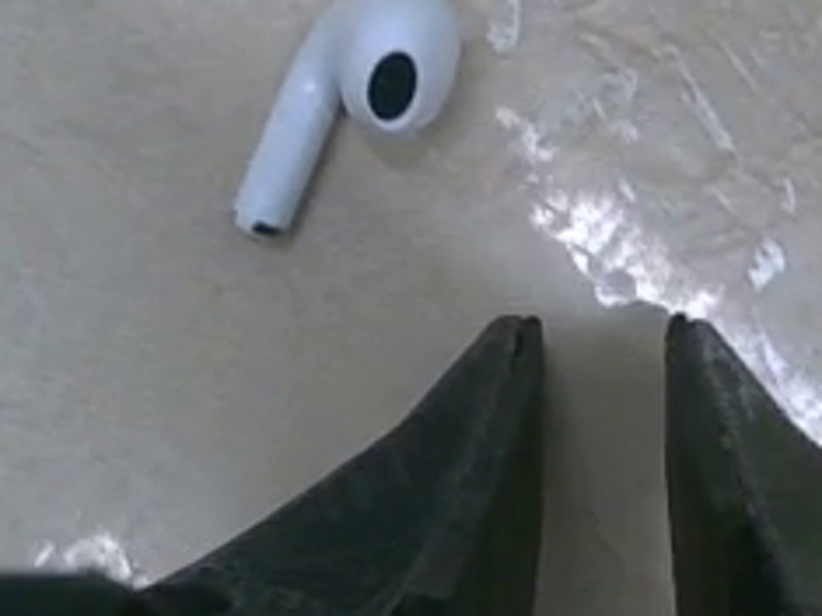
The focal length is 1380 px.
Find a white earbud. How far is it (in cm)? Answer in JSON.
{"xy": [383, 54], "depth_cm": 14.6}
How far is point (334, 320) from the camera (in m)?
0.15
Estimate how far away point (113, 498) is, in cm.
14.6
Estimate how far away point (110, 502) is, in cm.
14.6
